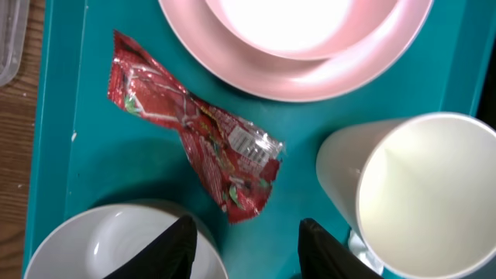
The straight-line distance between the gripper tips and the pink plate at (x=277, y=78) is 11.1 cm.
Relative to my fingers, the teal tray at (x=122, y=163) is on my left.
The gripper's remaining advance to be level with the teal tray is 8.7 cm.
Straight-line range from the fingertips to the red snack wrapper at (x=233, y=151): 8.0 cm.
